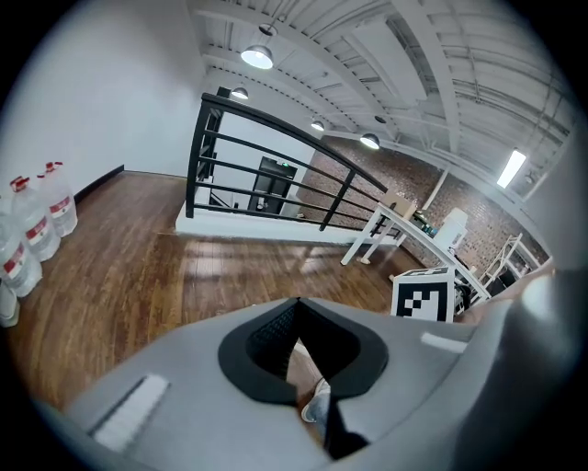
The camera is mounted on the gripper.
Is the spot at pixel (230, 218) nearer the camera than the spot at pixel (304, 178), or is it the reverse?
the spot at pixel (230, 218)
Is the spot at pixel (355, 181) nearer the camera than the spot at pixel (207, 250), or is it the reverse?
the spot at pixel (207, 250)
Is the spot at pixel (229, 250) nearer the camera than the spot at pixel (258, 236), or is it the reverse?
the spot at pixel (229, 250)
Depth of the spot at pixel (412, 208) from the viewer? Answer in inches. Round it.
about 37 in
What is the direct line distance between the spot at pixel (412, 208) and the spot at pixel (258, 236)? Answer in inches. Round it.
about 54 in
